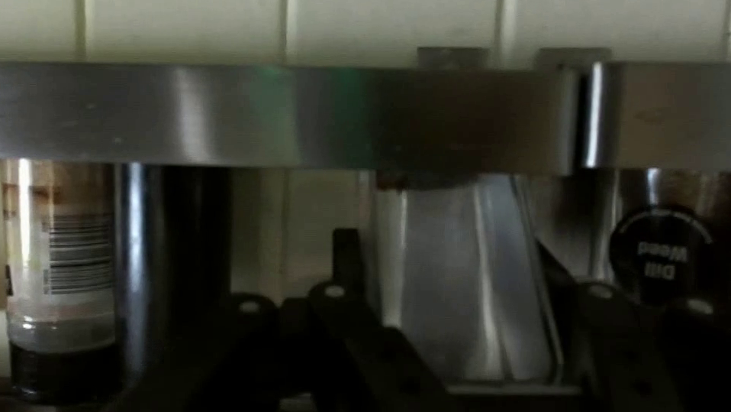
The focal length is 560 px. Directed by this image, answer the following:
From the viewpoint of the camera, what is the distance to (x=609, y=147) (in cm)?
14.0

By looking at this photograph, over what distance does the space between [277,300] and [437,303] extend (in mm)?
106

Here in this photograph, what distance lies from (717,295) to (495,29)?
4.62 inches

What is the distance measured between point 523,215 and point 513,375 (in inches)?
1.63

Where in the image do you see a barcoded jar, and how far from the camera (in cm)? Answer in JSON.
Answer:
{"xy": [63, 253], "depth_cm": 18.6}

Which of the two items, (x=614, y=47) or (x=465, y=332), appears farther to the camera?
(x=614, y=47)

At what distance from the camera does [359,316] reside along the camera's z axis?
113mm

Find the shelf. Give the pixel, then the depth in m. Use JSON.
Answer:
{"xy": [201, 115], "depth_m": 0.139}

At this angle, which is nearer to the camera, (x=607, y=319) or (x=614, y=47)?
(x=607, y=319)

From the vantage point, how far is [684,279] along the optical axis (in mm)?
182

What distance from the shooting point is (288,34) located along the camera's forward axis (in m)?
0.218

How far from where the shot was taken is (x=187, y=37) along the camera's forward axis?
0.217 metres

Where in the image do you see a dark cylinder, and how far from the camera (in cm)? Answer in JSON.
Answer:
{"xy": [177, 244], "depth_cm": 17.3}

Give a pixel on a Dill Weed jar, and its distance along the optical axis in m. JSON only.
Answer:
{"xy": [662, 253], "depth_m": 0.183}

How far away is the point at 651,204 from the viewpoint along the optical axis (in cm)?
18.5

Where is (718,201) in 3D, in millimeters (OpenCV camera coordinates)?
(107, -1, 178)

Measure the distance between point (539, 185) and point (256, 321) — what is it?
0.493 feet

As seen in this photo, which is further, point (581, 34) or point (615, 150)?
point (581, 34)

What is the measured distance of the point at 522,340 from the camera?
0.466ft

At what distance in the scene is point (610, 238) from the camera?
0.640ft

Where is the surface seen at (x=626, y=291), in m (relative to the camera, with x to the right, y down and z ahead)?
(0.086, 0.028, 0.192)
